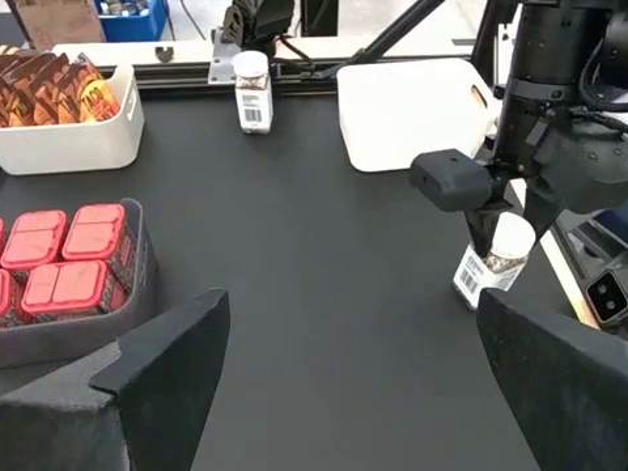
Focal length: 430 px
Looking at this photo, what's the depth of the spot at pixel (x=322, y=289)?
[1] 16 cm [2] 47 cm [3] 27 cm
2
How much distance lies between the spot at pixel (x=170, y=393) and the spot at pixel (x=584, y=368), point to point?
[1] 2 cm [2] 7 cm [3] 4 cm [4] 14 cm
2
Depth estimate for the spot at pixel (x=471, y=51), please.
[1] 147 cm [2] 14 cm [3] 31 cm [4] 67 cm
4
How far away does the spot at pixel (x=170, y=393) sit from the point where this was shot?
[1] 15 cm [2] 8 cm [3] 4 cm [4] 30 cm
2
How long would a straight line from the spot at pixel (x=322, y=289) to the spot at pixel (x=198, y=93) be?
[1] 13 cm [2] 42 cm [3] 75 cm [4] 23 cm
2
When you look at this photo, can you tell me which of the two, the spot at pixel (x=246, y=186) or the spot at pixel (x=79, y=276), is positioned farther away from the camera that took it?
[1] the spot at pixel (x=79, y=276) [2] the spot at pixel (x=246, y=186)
2
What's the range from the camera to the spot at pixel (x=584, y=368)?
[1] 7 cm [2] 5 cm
1
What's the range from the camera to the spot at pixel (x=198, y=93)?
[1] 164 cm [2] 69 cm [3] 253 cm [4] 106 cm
2
